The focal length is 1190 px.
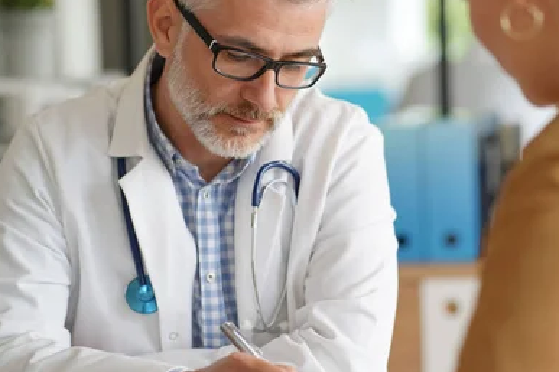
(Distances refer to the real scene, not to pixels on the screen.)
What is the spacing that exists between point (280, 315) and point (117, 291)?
26 cm

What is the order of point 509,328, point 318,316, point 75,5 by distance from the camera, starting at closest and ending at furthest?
point 509,328 < point 318,316 < point 75,5

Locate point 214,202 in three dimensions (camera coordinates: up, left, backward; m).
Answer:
(-0.03, 0.10, -1.89)

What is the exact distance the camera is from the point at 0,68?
3863 mm

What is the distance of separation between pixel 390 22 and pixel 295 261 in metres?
4.75

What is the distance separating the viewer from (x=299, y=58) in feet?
5.94

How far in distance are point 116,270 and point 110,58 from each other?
245 centimetres

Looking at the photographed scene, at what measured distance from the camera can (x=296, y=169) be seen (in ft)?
6.35

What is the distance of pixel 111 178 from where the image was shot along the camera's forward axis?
188cm

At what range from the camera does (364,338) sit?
1791 mm

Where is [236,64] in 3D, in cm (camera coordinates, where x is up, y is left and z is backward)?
(19, 7, -182)

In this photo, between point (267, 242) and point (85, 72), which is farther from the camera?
point (85, 72)

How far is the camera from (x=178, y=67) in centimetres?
190

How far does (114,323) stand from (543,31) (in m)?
1.04

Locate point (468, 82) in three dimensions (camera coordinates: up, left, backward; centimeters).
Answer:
(34, -61, -385)

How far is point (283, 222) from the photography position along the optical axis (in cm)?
190

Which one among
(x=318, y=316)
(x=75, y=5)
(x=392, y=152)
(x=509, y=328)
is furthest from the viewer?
(x=75, y=5)

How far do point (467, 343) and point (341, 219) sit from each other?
104 centimetres

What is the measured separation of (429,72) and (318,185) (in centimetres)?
243

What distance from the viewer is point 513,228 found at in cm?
85

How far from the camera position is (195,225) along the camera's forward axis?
6.12 feet

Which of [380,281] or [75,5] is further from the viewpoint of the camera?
[75,5]

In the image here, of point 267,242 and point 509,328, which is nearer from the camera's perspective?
point 509,328
